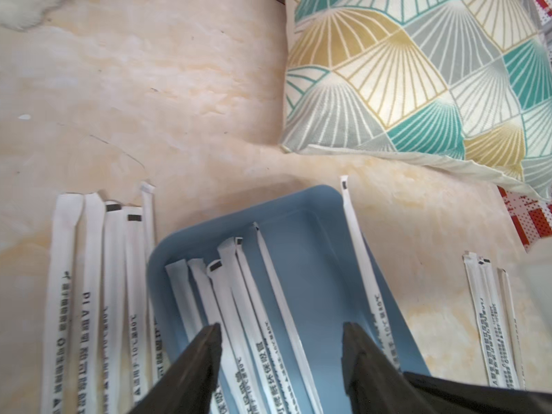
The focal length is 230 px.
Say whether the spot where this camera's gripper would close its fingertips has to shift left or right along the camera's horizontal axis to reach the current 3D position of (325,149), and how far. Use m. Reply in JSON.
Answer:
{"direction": "right", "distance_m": 0.043}

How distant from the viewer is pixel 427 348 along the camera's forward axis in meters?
0.27

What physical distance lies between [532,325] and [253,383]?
1.652 ft

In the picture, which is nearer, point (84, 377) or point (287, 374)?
point (84, 377)

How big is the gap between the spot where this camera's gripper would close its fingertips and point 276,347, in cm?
11.3

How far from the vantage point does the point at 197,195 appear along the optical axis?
214 millimetres

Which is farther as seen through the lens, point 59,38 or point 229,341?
point 59,38

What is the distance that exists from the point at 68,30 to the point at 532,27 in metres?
0.47

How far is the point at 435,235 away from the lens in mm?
355

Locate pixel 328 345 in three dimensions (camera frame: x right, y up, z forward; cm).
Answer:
(4.8, -11.9, 21.5)

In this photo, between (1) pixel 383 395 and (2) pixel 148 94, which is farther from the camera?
(2) pixel 148 94

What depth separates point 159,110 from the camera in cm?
22.8

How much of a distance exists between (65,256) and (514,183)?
50.8 centimetres

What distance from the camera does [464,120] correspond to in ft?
0.77

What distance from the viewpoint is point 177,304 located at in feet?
0.57

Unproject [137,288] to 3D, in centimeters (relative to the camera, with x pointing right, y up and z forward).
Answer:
(-10.0, -5.5, 17.0)

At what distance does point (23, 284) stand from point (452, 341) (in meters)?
0.42

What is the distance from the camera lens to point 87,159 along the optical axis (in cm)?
18.5

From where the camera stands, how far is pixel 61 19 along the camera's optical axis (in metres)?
0.22

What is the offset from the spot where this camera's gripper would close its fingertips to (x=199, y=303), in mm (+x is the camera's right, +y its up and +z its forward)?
(-61, -20, 86)

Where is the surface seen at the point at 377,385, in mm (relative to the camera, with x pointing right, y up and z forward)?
(28, -46, 64)

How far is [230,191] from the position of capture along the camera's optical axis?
0.23 m

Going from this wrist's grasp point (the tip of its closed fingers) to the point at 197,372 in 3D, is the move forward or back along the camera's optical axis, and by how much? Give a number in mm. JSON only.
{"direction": "back", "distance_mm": 24}

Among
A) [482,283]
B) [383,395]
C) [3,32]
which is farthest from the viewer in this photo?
[482,283]

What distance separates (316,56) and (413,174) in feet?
0.94

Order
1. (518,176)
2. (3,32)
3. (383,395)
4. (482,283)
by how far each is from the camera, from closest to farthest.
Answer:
(383,395)
(3,32)
(518,176)
(482,283)

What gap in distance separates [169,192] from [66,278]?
3.41 inches
